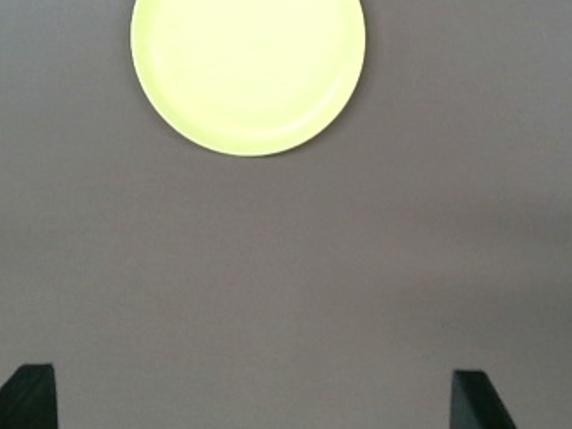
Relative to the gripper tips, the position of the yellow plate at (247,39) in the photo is higher.
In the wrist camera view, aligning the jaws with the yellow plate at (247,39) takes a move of 1.2 in left and 3.8 in up.
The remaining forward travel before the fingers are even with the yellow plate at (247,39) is 15.3 in.
